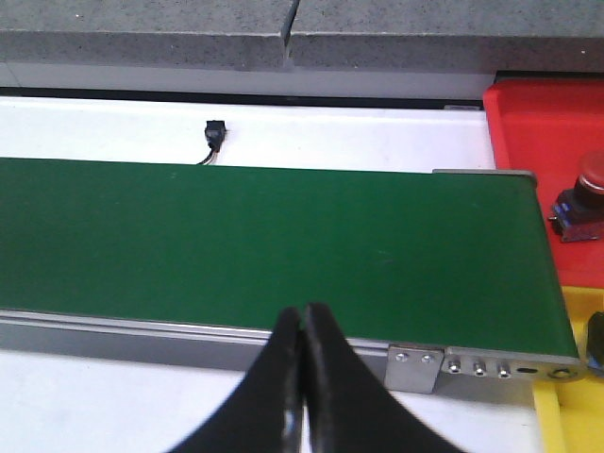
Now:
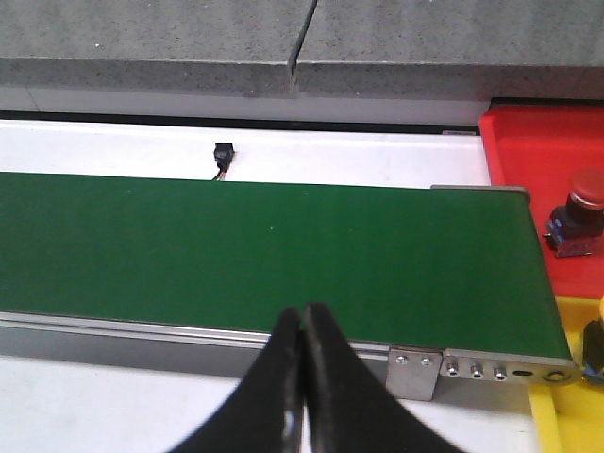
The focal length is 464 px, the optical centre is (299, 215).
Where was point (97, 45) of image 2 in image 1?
[77, 16]
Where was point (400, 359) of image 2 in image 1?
[400, 356]
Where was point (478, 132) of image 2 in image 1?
[481, 107]
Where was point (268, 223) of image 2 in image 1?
[262, 211]
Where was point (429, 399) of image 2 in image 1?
[429, 392]
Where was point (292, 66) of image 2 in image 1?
[285, 38]
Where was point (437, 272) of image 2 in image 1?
[439, 264]
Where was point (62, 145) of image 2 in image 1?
[46, 123]
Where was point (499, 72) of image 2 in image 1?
[506, 43]
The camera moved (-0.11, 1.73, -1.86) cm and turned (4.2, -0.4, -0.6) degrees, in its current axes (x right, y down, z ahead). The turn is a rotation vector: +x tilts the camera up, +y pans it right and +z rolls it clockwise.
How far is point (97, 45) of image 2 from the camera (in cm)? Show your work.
In image 1: (77, 16)
Lens distortion: small
Without the rotation = (77, 16) rotated by (-4.2, 0.4, 0.6) degrees = (89, 53)
Parallax in x = 89 - 97 = -8 px, too small to triangulate
Estimated depth ≈ 57.5 cm
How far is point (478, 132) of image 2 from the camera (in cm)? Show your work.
In image 1: (481, 107)
Lens distortion: small
Without the rotation = (481, 107) rotated by (-4.2, 0.4, 0.6) degrees = (483, 144)
Parallax in y = 144 - 132 = 12 px
Pixels from centre = 144 - 215 = -71 px
Depth = (focal length · move down - pixels from centre · move ahead) / parallax = (464 · 1.73 - (-71) · (-1.86)) / 12 = (802.72 - 132.06) / 12 = 670.66 / 12 = 55.9 cm
